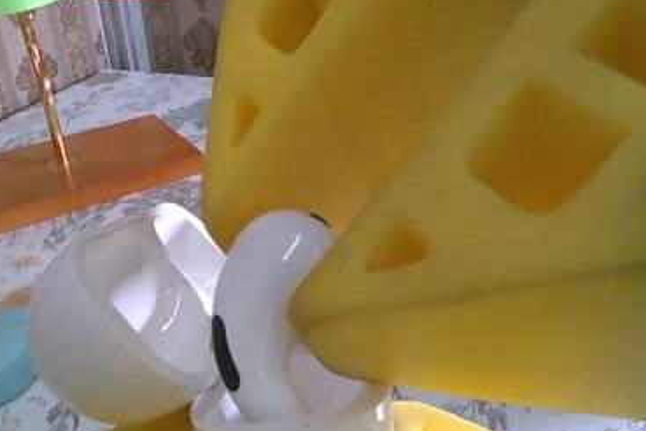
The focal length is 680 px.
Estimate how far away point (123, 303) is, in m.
0.067
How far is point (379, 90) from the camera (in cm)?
8.1
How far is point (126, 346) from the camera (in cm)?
6.3
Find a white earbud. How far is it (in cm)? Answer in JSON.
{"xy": [282, 246], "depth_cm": 7.1}
